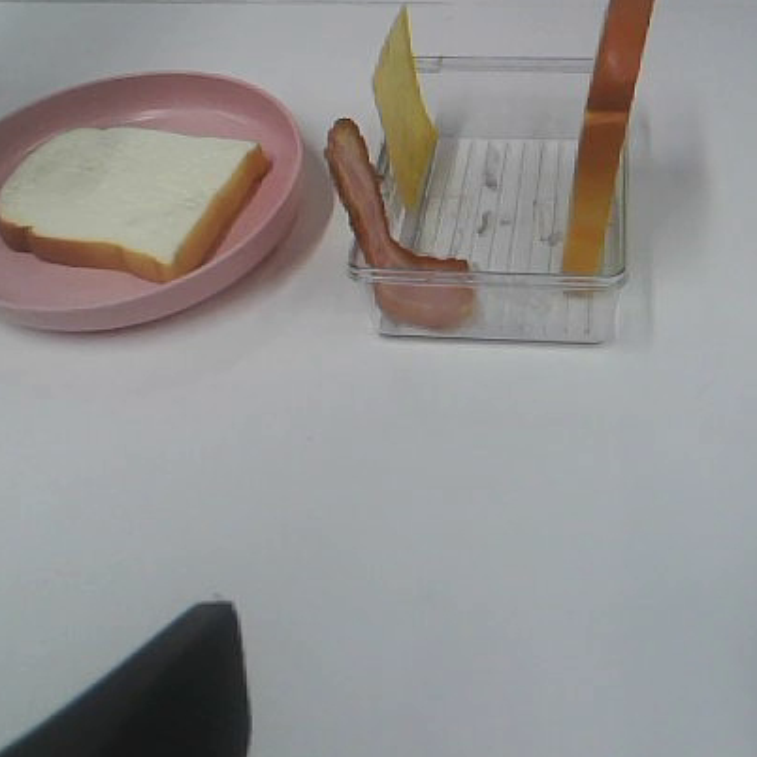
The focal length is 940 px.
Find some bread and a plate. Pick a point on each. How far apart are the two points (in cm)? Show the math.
Bread: pixel (140, 200), depth: about 51.4 cm
Plate: pixel (32, 292), depth: about 50.1 cm
Offset in the image plane: about 7.3 cm
Depth offset = 51.4 - 50.1 = 1.3 cm
Straight-line distance = sqrt(offset in the image plane^2 + depth offset^2) = sqrt(7.3^2 + 1.3^2) = 7.4 cm
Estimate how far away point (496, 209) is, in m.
0.54
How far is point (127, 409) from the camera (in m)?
0.46
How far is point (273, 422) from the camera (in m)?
0.45
